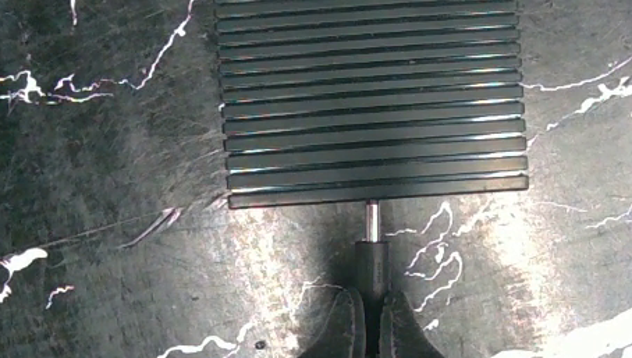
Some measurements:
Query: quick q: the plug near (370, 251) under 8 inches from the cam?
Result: yes
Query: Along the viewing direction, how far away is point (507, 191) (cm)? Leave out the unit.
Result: 15.3
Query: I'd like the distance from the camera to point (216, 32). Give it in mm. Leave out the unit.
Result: 161
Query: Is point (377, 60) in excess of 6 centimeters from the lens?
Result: yes
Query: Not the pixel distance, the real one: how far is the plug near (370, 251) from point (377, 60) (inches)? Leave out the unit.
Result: 2.0
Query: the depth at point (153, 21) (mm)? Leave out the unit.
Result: 163
